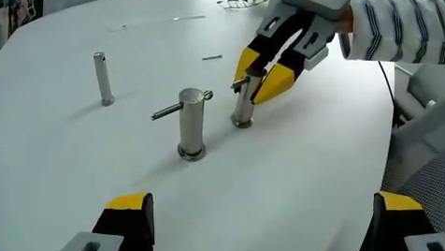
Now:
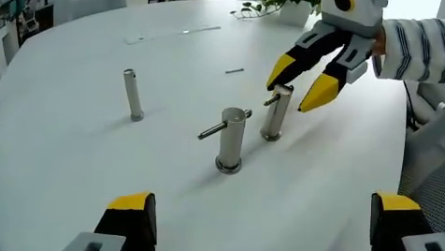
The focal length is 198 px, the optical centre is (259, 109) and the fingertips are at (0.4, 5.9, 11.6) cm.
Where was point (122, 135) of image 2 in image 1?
[93, 120]
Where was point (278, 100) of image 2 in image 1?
[247, 84]
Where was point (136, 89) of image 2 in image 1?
[106, 72]
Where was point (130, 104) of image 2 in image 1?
[100, 88]
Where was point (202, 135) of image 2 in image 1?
[155, 115]
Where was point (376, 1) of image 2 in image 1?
out of view
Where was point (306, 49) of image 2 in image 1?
[268, 37]
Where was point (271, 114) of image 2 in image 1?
[241, 99]
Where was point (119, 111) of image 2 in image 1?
[93, 97]
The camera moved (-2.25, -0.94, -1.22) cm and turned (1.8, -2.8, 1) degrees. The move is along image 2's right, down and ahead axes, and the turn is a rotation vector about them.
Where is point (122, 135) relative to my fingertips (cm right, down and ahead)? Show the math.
In image 1: (93, 120)
Lens distortion: too large to triangulate
Depth by eye ≈ 18.4 cm
Right of the camera ≈ -15.6 cm
Down from the camera ≈ 2.9 cm
From the fingertips = (right, down, depth) − fingertips = (-15.6, 2.9, 18.4) − (0.4, 5.9, 11.6) = (-16.0, -3.0, 6.8) cm
Is that point where the fingertips would close? no
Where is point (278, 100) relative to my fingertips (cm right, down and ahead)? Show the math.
In image 1: (247, 84)
Lens distortion: small
Corrected for the turn = (247, 84) rotated by (-1.8, 2.8, -1) degrees = (256, 90)
Parallax in x = 256 − 278 = -22 px
Pixels from centre = 256 − 259 = -3 px
Depth = (focal length × move right − pixels from centre × move ahead) ÷ parallax = (198 × (-2.25) − (-3) × (-1.22)) ÷ (-22) = (-445.5 − 3.66) ÷ (-22) = -449.16 ÷ (-22) = 20.4 cm
Right of the camera = (x − centre x) × depth ÷ focal length = (278 − 259) × 20.4 ÷ 198 = 2.0 cm
Down from the camera = (y − centre y) × depth ÷ focal length = (100 − 109) × 20.4 ÷ 198 = -0.9 cm
From the fingertips = (right, down, depth) − fingertips = (2.0, -0.9, 20.4) − (0.4, 5.9, 11.6) = (1.6, -6.8, 8.8) cm
Is that point where the fingertips would close? no
